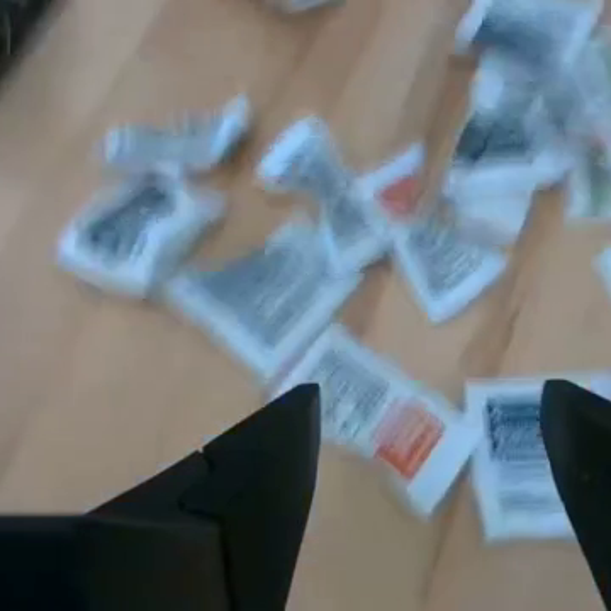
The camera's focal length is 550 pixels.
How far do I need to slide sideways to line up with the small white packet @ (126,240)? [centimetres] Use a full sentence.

In the left-right direction, the small white packet @ (126,240) is displaced from the claw by 9.9cm to the left.

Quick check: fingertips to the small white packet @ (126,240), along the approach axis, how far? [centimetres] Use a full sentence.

The fingertips would come level with the small white packet @ (126,240) after a forward move of 9.4cm.

